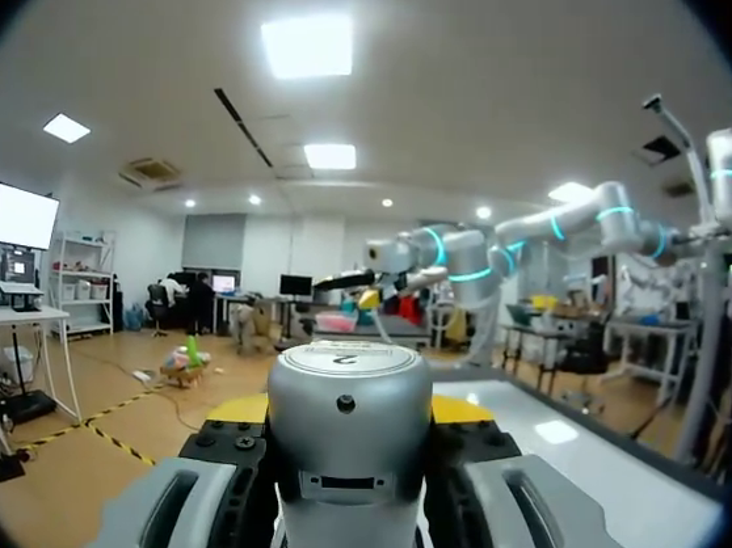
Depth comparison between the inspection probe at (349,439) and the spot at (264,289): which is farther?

the spot at (264,289)

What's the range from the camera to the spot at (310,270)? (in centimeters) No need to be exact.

roughly 497 centimeters

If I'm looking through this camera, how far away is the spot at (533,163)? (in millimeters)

roughly 2849 millimeters

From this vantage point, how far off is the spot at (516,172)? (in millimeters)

roughly 3181 millimeters

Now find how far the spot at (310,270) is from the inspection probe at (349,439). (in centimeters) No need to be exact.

roughly 501 centimeters

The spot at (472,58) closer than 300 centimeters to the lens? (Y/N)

Y

